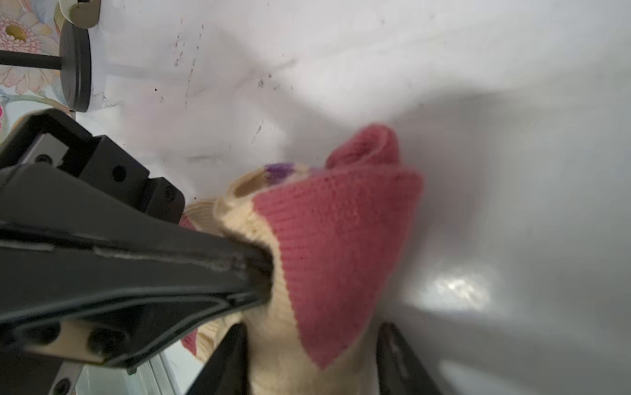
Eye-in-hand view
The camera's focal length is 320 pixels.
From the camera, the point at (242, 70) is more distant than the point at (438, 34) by 6.3 cm.
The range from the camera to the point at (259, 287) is 8.2 cm.
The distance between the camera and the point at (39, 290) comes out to 8.0 cm.
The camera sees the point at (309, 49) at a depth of 10.6 cm.
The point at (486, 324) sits 8.2 cm from the camera.
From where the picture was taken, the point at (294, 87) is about 11.4 cm away.
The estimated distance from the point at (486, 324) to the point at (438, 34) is 6.7 cm.
